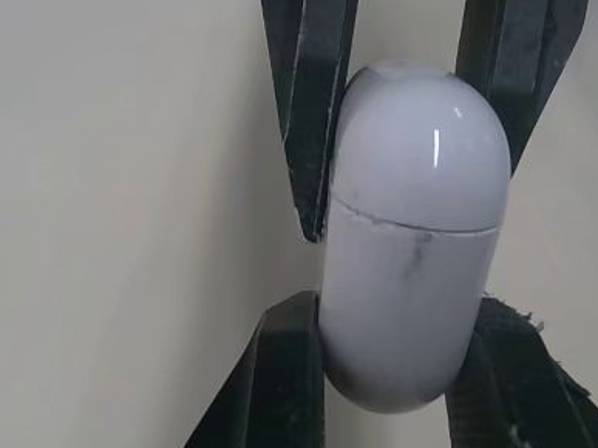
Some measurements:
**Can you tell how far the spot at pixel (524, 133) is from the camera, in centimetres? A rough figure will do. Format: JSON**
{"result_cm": 9}

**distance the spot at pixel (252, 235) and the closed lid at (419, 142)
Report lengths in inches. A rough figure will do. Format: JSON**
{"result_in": 6}

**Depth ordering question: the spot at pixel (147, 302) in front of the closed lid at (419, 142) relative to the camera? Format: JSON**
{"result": false}

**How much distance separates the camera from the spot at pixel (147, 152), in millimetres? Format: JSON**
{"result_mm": 235}

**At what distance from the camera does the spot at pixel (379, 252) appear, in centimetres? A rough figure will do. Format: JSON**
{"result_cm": 7}

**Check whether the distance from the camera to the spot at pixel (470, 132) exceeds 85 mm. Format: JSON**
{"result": false}

